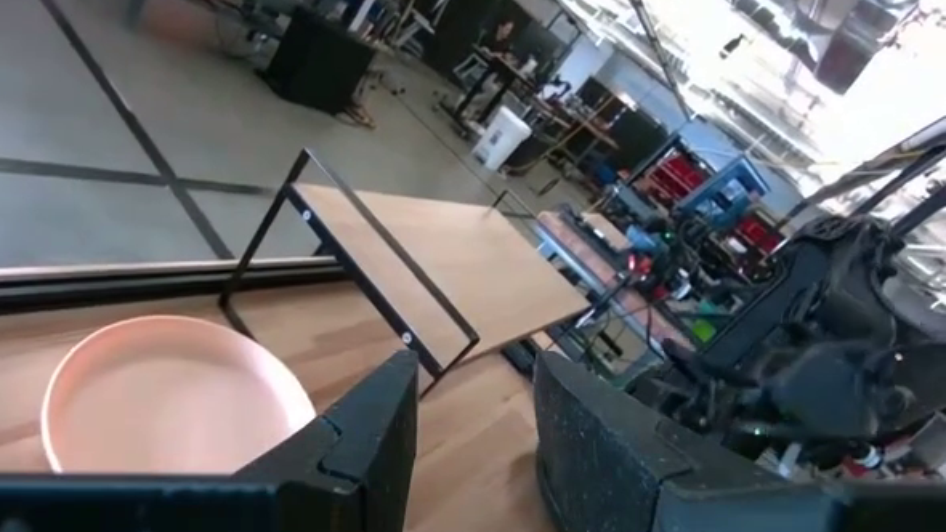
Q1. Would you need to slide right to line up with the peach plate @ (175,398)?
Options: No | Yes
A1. No

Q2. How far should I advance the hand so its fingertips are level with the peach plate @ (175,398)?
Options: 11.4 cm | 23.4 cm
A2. 23.4 cm

